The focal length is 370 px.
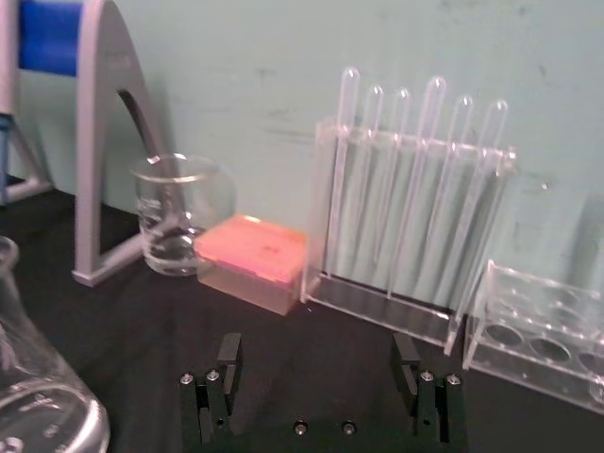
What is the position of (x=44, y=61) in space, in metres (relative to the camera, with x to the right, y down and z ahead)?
(-0.255, -0.165, 0.369)

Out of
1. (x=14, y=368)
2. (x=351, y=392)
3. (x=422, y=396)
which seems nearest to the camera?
(x=422, y=396)

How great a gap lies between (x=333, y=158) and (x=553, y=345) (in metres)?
0.259

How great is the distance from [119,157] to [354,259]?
361 mm

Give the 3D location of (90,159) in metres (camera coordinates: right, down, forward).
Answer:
(-0.204, -0.066, 0.359)

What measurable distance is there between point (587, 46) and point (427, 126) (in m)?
0.122

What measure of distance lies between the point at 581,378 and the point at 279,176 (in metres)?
0.336

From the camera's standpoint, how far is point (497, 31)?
0.945ft

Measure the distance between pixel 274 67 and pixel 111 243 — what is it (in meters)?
0.298

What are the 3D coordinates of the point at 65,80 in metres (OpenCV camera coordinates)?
(-0.329, -0.205, 0.517)

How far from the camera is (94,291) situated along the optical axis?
1.267ft

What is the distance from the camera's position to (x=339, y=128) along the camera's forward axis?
1.144ft

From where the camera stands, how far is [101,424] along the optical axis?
0.776 feet

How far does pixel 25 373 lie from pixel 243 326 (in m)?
0.179

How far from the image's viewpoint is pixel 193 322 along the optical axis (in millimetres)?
355

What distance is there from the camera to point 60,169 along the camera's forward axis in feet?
1.955

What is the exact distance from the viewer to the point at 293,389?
294 millimetres

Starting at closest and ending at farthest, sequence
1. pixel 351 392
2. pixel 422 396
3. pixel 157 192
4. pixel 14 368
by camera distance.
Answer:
pixel 422 396 < pixel 14 368 < pixel 351 392 < pixel 157 192

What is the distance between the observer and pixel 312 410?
279mm

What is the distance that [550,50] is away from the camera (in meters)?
0.279

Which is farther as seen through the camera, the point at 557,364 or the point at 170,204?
the point at 170,204

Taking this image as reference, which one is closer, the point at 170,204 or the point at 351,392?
the point at 351,392

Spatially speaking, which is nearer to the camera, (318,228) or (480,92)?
(480,92)
